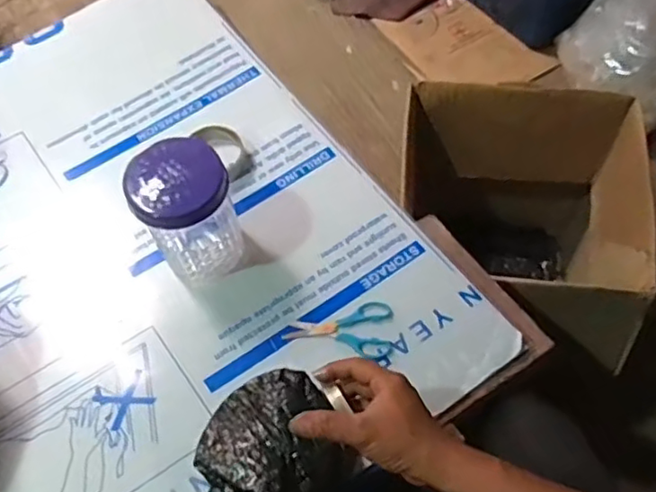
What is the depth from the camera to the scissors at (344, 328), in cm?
70.1
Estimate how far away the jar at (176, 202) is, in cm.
69.6
